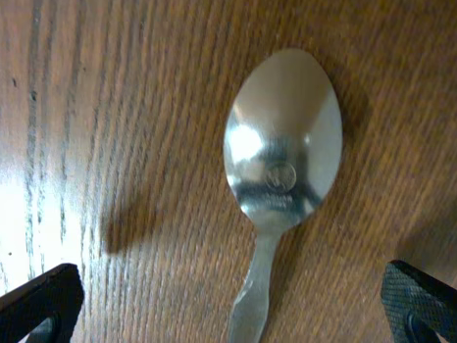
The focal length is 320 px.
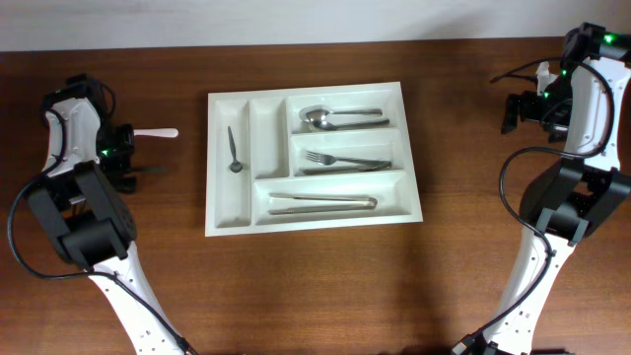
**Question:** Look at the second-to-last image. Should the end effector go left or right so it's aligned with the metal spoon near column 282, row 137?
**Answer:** right

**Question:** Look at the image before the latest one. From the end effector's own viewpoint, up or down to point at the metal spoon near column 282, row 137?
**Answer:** up

